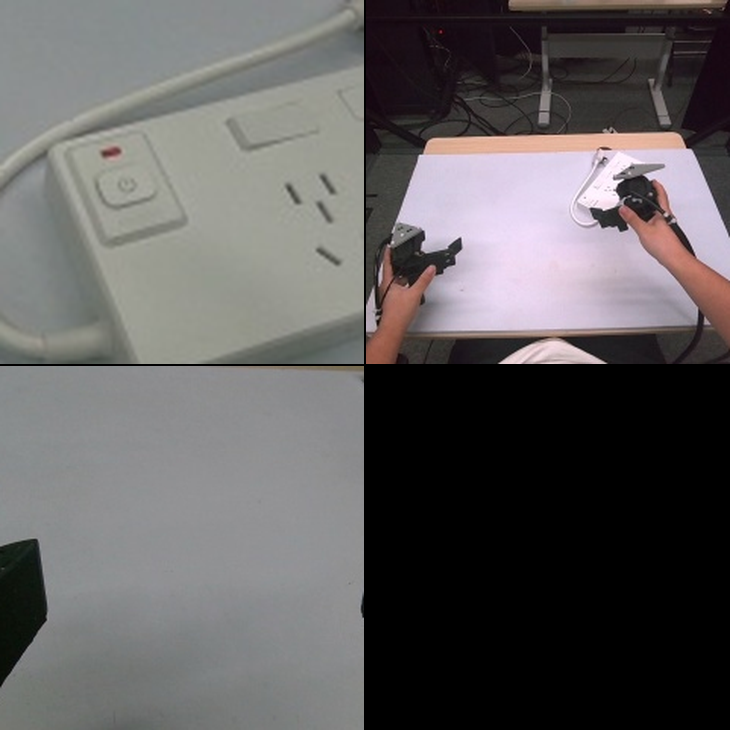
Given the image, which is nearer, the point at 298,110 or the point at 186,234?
the point at 186,234

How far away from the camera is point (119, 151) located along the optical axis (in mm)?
232

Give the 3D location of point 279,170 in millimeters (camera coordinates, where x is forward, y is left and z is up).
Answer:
(241, -30, 4)

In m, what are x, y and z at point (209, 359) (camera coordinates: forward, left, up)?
(0.203, -0.007, -0.050)

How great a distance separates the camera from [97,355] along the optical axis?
213 millimetres

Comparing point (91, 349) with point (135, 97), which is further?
point (135, 97)

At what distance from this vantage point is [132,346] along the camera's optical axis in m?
0.200

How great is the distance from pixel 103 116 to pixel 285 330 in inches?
3.93

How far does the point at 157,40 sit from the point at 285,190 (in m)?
0.098

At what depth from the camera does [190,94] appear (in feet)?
0.941

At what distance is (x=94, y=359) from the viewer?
0.219 m

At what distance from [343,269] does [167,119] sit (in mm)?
73

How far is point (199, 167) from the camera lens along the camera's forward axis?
0.236m

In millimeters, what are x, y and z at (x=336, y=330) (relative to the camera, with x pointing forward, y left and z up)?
(224, -44, -45)

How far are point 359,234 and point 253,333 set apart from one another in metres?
0.049

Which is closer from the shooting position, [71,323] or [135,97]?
[71,323]

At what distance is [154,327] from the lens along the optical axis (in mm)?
204

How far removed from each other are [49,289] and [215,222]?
58 millimetres

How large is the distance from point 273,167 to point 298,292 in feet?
0.144

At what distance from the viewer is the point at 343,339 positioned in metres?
0.237

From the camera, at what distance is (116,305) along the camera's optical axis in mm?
205
